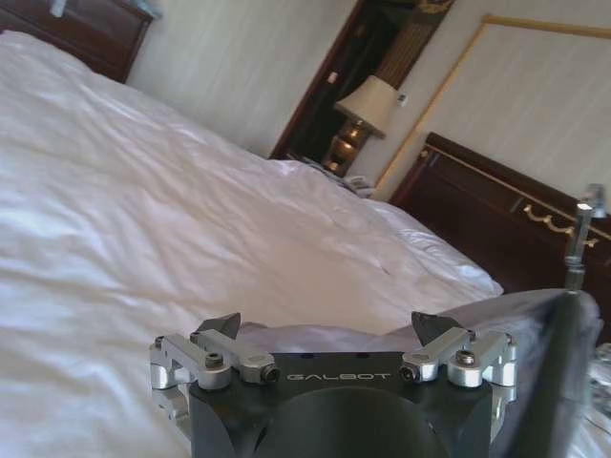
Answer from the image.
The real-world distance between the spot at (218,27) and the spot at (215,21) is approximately 0.05 m.
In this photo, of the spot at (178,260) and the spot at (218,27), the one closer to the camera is the spot at (178,260).
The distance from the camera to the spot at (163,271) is 0.51 m.
